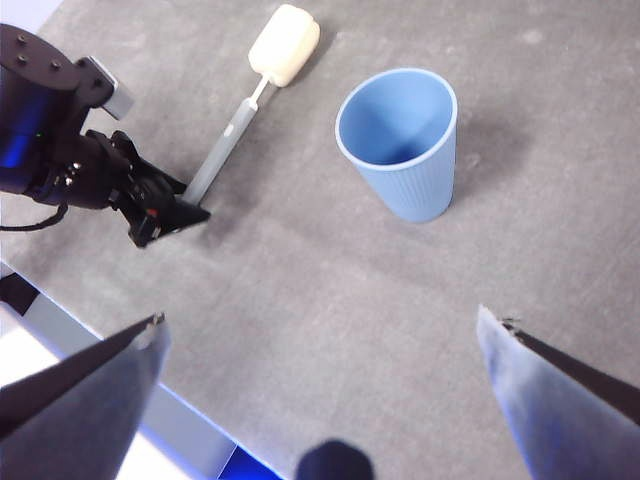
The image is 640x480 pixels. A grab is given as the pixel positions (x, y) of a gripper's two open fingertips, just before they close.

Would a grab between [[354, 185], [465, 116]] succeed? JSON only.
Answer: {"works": true}

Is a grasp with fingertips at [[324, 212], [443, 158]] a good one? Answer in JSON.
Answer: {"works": false, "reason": "finger_hits_object"}

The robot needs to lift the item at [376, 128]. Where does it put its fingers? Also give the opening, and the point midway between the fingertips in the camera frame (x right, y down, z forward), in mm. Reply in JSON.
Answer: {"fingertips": [[342, 163], [464, 119]], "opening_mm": 90, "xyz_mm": [52, -69, 322]}

